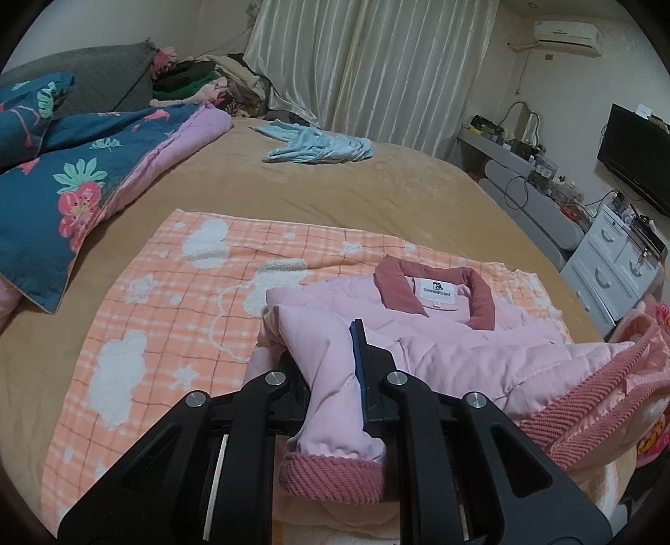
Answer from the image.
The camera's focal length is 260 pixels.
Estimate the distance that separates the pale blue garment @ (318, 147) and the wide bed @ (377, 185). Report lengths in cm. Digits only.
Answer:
28.7
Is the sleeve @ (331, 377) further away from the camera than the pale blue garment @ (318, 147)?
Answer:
nope
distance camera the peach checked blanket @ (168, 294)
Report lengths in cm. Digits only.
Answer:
34.5
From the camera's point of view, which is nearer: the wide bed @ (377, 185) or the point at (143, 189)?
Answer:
point at (143, 189)
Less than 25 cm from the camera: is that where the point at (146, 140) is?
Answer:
nope
